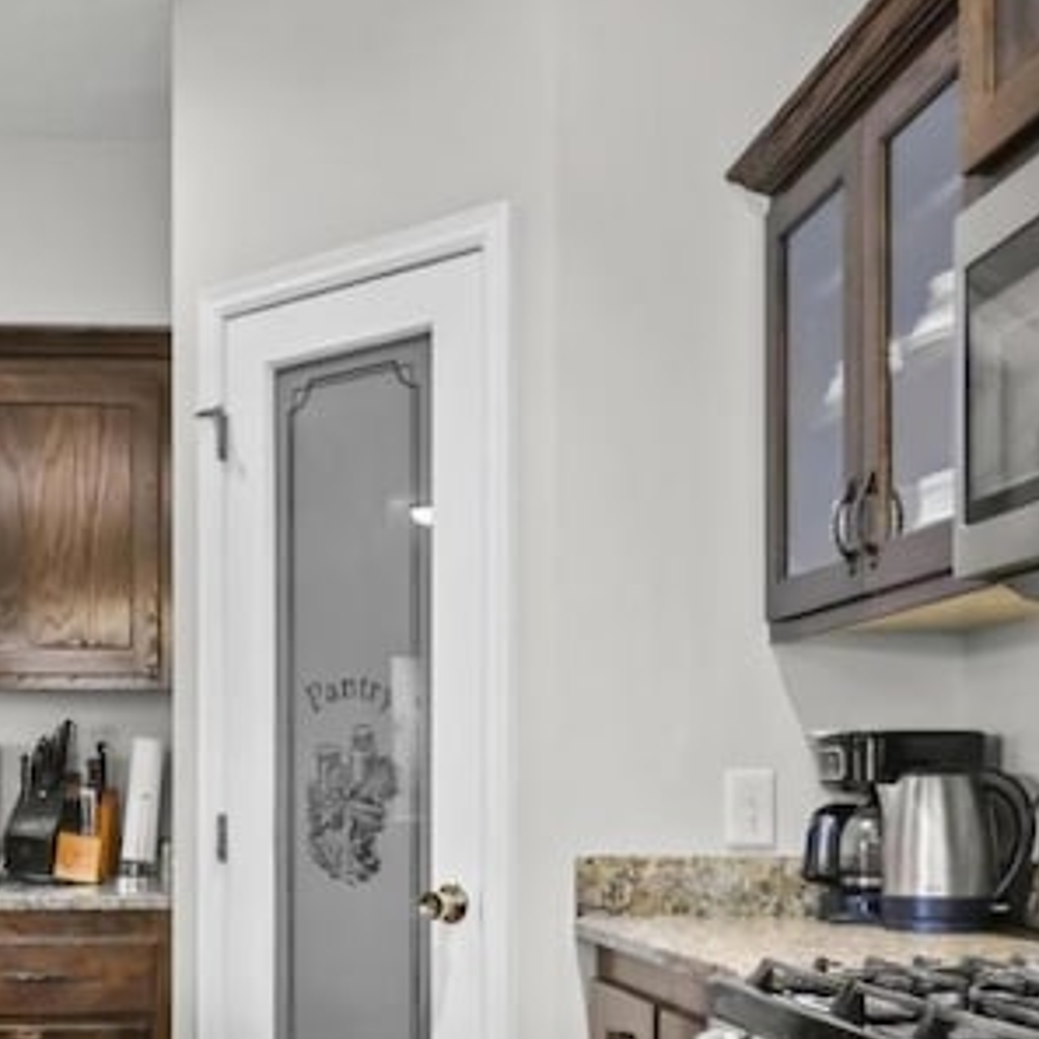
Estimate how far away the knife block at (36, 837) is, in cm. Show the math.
Edge pixels: (36, 793), (23, 881)
Actual span: about 20.8 cm
Span in the image = sqrt((36 - 23)^2 + (881 - 793)^2) = 89 px
Focal length: about 1870 px
Distance = focal length * actual span / span in the image = 1870 * 20.8 / 89 = 437.0 cm
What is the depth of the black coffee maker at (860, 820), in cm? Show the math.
Edge pixels: (807, 823), (983, 823)
Actual span: about 27.1 cm
Span in the image = 983 - 807 = 176 px
Distance = focal length * actual span / span in the image = 1870 * 27.1 / 176 = 287.9 cm
